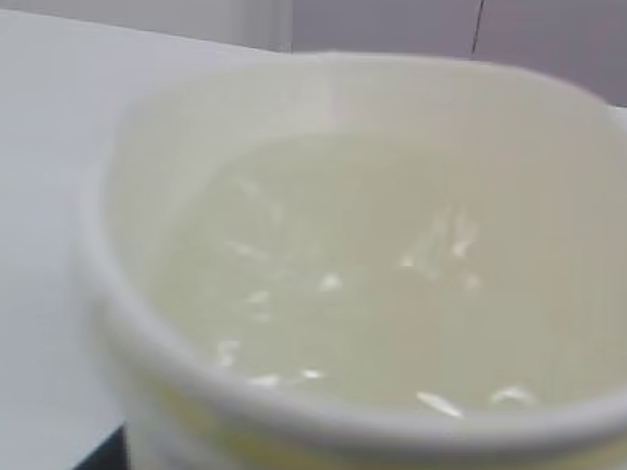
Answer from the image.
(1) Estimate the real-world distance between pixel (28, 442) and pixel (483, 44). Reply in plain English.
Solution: approx 151.8 centimetres
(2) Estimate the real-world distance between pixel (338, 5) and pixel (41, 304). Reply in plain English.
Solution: approx 139.4 centimetres
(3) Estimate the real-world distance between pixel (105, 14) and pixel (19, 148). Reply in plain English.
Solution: approx 49.9 centimetres
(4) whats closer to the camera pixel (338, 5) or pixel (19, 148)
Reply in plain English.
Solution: The closer one is pixel (19, 148).
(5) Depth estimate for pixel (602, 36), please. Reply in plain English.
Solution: Depth: 158.3 centimetres.
